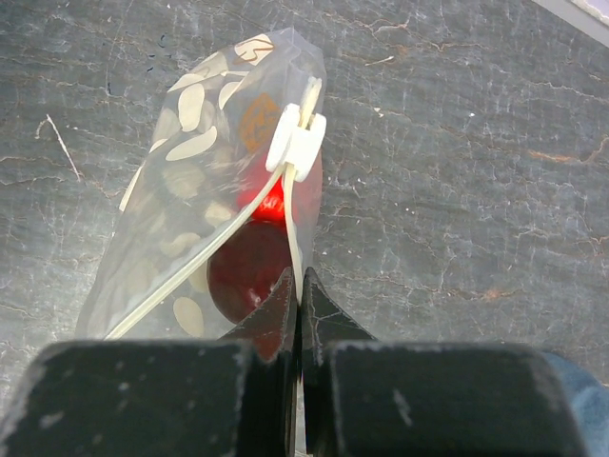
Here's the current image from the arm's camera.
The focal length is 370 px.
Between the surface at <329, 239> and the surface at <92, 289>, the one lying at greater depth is the surface at <329, 239>.
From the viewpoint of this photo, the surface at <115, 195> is 352 millimetres away.
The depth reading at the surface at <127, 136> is 355 millimetres.
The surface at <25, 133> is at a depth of 342 millimetres.
